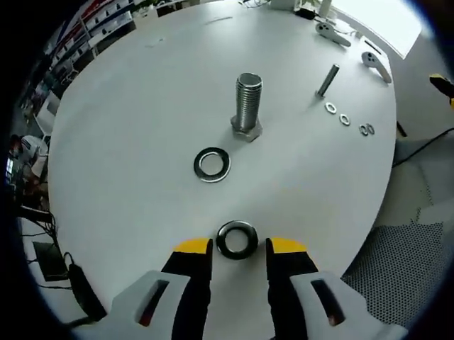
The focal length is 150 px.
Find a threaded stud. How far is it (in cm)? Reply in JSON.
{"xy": [247, 105], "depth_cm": 10.8}
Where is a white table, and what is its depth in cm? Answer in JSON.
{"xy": [135, 120], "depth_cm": 16.4}
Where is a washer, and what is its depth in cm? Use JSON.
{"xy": [237, 239], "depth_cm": 12.6}
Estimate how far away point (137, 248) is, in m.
0.119
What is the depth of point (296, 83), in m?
0.183
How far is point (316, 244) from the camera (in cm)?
12.3
